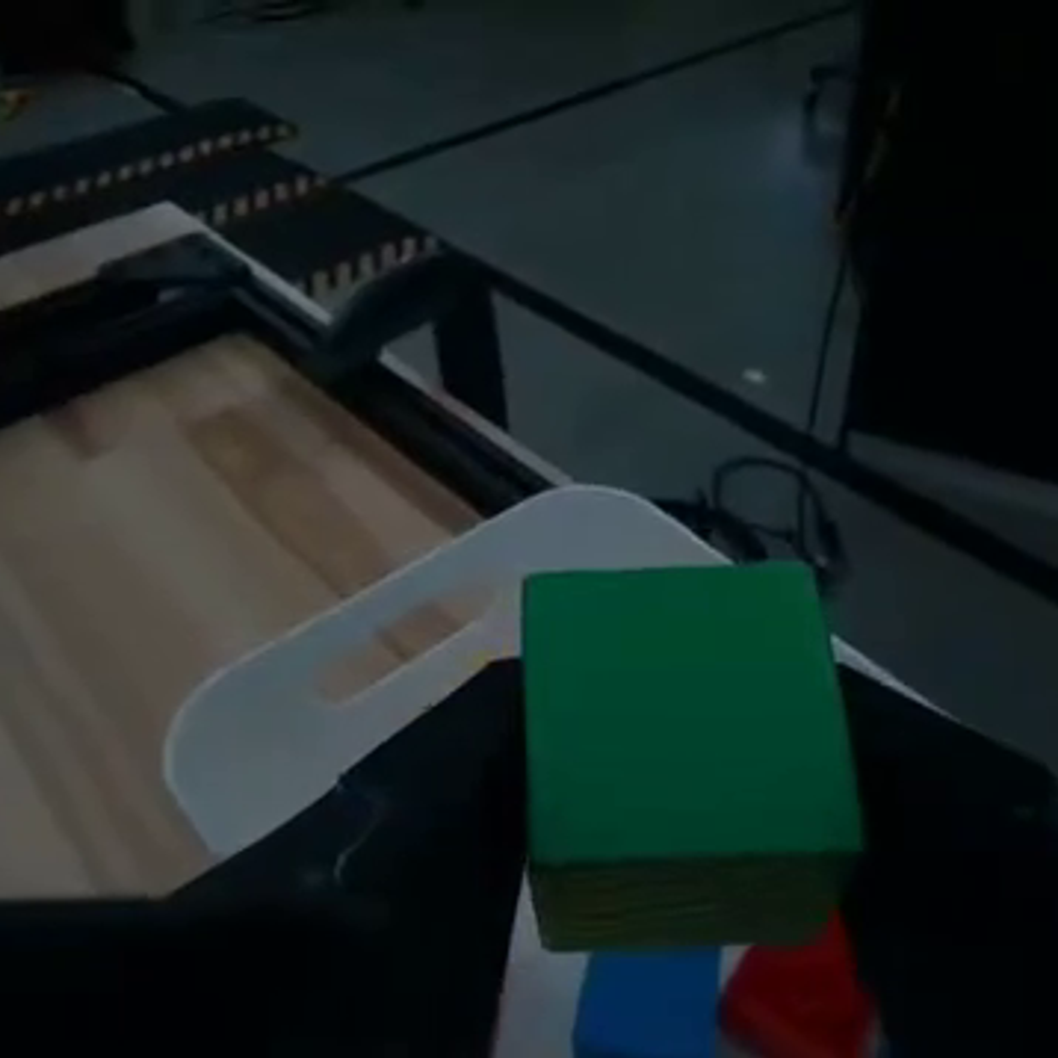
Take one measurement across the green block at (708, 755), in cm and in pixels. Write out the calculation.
Physical size: about 2.8 cm
Opposite edges: (531, 763), (847, 749)
Size in the image = sqrt((847 - 531)^2 + (763 - 749)^2) = 316 px
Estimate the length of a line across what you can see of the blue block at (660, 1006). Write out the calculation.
Physical size: about 3.0 cm
Opposite edges: (580, 1006), (716, 1006)
Size in the image = 716 - 580 = 136 px
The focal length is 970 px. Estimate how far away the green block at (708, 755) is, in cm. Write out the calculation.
Depth = focal length * physical size / size in the image = 970 * 2.8 / 316 = 8.6 cm
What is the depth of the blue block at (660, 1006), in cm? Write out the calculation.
Depth = focal length * physical size / size in the image = 970 * 3.0 / 136 = 21.4 cm
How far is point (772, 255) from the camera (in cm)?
229.6
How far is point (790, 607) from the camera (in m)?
0.092
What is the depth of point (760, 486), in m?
1.704
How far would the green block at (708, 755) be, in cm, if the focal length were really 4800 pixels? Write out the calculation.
Depth = focal length * physical size / size in the image = 4800 * 2.8 / 316 = 42.5 cm
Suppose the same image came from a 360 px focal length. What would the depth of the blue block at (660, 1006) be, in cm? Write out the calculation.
Depth = focal length * physical size / size in the image = 360 * 3.0 / 136 = 7.9 cm
